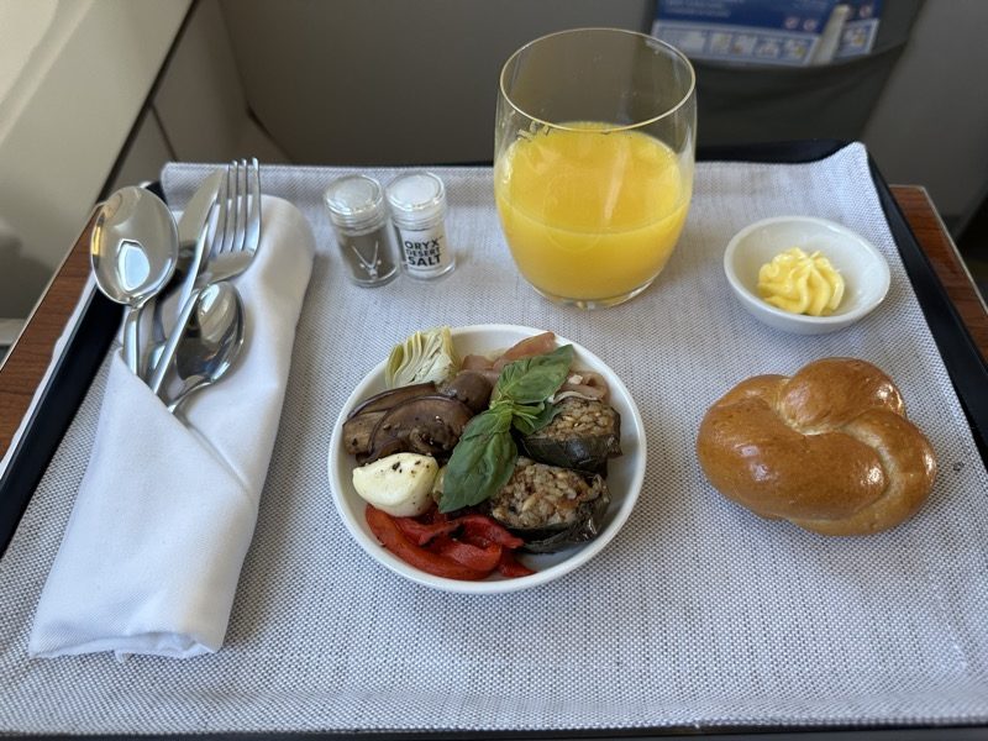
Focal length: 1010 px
A grasp on the pretzel knot roll @ <818, 450> requires a jaw opening of about 87 millimetres.
Side to side, the width of the glass tumbler @ <593, 162> is about 84 millimetres.
To grasp the small white bowl @ <546, 562>, the gripper must open about 118 millimetres.
From where the picture was taken, the glass tumbler @ <593, 162> is about 411 millimetres away.
Width-wise, the silver fork @ <222, 247> comes in at 23 millimetres.
